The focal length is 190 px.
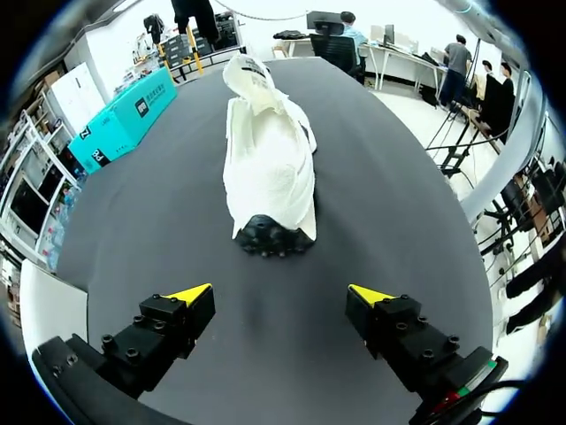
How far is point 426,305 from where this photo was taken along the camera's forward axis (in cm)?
14.7

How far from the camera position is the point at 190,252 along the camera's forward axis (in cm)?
21.0

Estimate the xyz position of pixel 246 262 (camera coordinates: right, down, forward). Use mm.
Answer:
(-39, 50, 199)

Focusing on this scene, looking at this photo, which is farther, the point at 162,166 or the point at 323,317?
the point at 162,166

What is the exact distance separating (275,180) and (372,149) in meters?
0.227

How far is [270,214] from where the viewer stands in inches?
5.43

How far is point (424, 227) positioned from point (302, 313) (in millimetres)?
190

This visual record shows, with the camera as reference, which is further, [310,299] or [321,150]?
[321,150]

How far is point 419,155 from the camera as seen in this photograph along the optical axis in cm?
26.2

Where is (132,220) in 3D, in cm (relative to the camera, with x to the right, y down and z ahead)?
(-25.7, 0.7, 24.7)

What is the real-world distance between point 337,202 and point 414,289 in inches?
5.66

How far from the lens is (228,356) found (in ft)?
0.481

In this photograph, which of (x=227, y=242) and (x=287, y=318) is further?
(x=227, y=242)

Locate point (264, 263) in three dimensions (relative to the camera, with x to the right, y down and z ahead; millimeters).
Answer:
(-18, 50, 196)

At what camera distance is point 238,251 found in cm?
20.6

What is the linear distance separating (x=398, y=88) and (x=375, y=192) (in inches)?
140.24

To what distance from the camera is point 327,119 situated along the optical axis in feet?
1.065

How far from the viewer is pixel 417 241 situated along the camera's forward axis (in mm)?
187

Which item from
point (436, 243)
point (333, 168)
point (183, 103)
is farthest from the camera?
point (183, 103)

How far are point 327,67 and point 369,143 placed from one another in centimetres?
54.6

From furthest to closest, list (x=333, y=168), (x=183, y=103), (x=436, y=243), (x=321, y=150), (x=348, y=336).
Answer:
(x=183, y=103)
(x=321, y=150)
(x=333, y=168)
(x=436, y=243)
(x=348, y=336)

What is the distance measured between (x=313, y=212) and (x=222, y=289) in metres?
0.132

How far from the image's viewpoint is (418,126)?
5.212 ft
